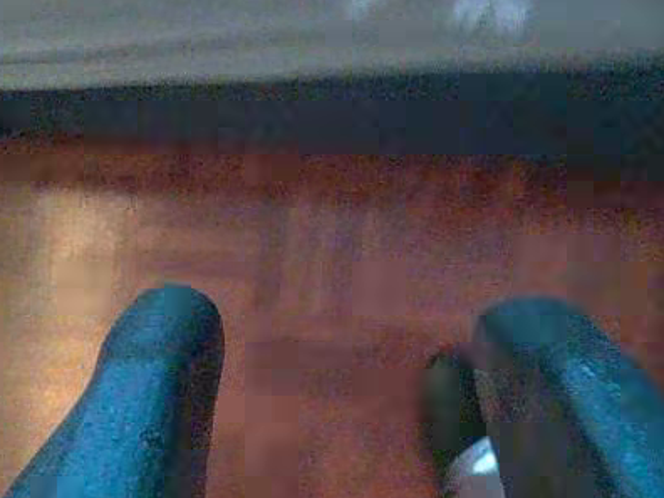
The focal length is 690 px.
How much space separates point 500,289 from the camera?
673mm

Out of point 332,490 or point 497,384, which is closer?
point 497,384

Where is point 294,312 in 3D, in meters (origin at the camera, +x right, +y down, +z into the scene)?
(-0.038, 0.066, 0.693)

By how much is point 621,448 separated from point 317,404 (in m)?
0.630

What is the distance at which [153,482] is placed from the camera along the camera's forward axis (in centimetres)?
5.9

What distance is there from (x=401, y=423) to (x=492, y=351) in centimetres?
59.4

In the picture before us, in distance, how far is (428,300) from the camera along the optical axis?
2.229 feet

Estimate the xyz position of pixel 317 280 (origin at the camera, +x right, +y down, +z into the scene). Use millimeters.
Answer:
(-15, 33, 696)

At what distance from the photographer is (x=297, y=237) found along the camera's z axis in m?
0.705

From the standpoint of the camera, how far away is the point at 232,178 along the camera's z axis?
0.720m

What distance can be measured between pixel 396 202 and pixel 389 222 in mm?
21

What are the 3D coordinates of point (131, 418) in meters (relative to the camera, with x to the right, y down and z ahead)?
(-0.019, 0.016, 0.065)

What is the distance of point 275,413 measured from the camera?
2.238 feet

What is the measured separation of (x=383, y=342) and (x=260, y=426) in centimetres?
15.1

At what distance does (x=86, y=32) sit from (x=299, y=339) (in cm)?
36.7

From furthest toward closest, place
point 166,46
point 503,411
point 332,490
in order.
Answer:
point 332,490 → point 166,46 → point 503,411

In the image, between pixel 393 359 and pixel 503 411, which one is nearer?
pixel 503 411

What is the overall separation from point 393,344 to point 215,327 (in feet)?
1.948

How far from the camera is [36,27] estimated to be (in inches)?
16.65

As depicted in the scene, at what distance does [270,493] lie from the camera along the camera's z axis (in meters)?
0.672

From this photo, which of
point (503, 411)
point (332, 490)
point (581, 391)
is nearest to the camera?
point (581, 391)

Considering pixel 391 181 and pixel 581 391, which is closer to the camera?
pixel 581 391

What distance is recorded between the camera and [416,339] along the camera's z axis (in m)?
0.676
